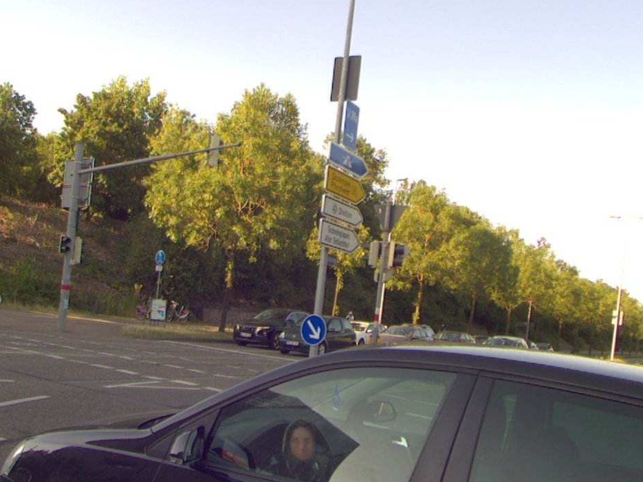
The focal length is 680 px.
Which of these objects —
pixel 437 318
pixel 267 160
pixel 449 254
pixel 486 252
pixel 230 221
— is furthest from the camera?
pixel 437 318

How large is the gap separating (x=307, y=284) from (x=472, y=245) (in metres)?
14.9

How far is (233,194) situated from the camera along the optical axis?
27900 mm

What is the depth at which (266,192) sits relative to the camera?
2868cm

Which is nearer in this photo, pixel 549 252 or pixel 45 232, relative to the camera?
pixel 45 232

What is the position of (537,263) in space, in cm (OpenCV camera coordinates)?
(2097, 223, 6875)

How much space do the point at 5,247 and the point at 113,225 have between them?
10.0 m

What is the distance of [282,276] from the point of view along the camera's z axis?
52.6m

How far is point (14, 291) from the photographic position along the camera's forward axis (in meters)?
30.3

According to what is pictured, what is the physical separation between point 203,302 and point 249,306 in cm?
510

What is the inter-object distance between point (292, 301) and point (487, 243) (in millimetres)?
16806

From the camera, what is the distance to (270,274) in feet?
168

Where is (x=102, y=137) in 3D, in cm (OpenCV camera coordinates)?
(-1391, -627, 4267)

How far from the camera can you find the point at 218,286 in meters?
45.9

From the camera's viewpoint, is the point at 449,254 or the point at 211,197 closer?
the point at 211,197

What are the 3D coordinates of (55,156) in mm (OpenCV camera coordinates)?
(-17546, -5328, 43821)

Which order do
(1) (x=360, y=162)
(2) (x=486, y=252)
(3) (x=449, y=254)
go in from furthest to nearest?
(2) (x=486, y=252)
(3) (x=449, y=254)
(1) (x=360, y=162)

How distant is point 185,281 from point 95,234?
9.23m

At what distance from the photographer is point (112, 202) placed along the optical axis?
1691 inches

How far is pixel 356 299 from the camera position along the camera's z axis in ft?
201

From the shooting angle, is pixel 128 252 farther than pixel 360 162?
Yes

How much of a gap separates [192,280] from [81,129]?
13818mm

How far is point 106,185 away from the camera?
42.1 meters
